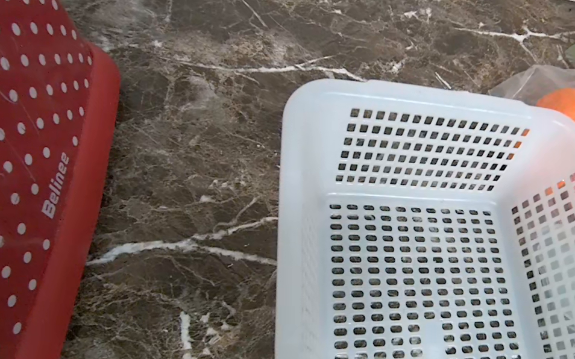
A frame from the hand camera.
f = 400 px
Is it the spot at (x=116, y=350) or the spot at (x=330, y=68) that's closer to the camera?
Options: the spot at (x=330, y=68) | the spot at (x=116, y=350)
the spot at (x=116, y=350)
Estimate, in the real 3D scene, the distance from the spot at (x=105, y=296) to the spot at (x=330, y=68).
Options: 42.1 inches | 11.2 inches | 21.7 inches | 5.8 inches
11.2 inches
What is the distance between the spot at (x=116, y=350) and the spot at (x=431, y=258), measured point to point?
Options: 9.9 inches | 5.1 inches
9.9 inches
